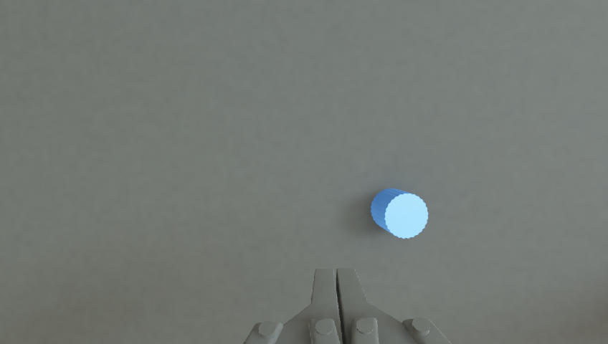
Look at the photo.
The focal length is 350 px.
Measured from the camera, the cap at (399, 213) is 21 cm away.
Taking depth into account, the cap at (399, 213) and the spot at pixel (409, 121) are 7 cm apart.
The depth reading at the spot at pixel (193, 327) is 23 cm.
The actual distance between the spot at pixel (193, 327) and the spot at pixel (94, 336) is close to 6 cm.
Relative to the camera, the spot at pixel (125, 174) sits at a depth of 21 cm.
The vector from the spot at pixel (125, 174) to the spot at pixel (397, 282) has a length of 20 cm.
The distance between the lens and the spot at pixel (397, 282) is 24 cm.
